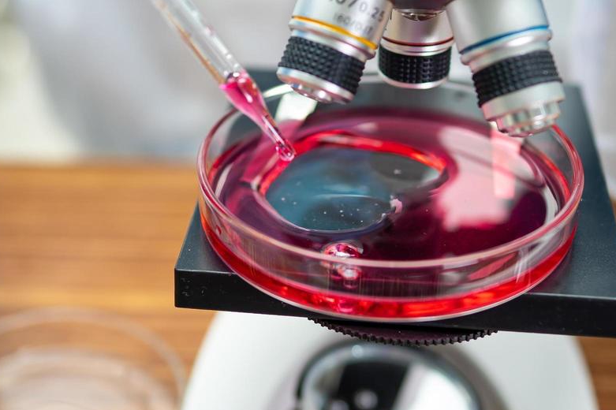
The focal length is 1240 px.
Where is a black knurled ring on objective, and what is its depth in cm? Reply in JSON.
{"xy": [514, 75], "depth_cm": 26.3}
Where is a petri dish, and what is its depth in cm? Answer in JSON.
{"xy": [389, 203], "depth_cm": 30.9}
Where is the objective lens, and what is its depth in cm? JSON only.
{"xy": [509, 57], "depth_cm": 26.3}
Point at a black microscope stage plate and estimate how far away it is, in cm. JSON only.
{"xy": [534, 311], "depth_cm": 28.1}
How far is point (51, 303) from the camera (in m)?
0.425
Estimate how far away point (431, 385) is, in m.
0.358
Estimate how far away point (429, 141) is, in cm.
33.9
